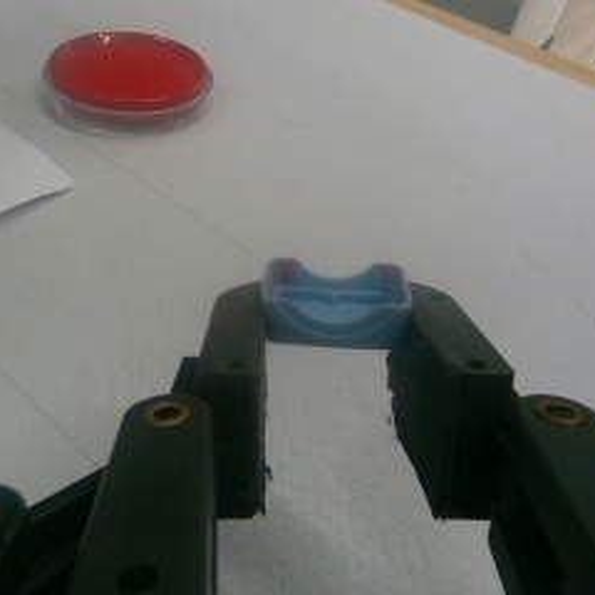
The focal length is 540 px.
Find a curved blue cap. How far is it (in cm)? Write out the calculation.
Pixel: (328, 313)
Endpoints: (263, 300), (409, 308)
Size in the image = √((409 − 263)² + (308 − 300)²) = 146 px
Physical size ≈ 2.2 cm
Distance from the camera = focal length × physical size / size in the image = 540 × 2.2 / 146 = 8.1 cm
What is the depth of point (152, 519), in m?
0.048
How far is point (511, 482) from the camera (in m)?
0.066
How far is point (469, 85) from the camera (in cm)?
33.3
